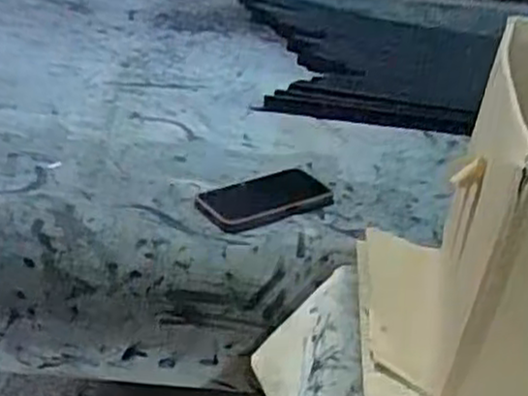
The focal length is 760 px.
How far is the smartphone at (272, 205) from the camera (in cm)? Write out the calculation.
Opposite edges: (205, 216), (325, 185)
Real size across the line of sight ≈ 15.0 cm
Size in the image = √((325 − 205)² + (216 − 185)²) = 124 px
Distance = focal length × real size ÷ size in the image = 760 × 15.0 ÷ 124 = 91.9 cm
